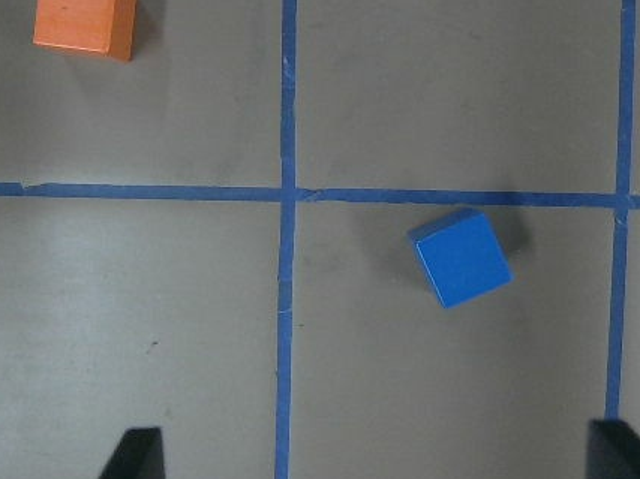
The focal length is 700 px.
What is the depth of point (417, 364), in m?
0.50
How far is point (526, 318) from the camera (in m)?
0.50
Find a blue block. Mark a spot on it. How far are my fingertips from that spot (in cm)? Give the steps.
Where the fingertips would meet: pixel (370, 439), depth: about 16.0 cm
Blue block: pixel (457, 247), depth: about 44.9 cm
Ahead = object depth - fingertip depth = 44.9 - 16.0 = 28.9 cm
Right of the fingertips: about 7.7 cm
Down from the fingertips: about -2.0 cm
Distance = sqrt(ahead^2 + right^2 + down^2) = sqrt(28.9^2 + 7.7^2 + (-2.0)^2) = 30.0 cm
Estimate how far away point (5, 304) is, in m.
0.50
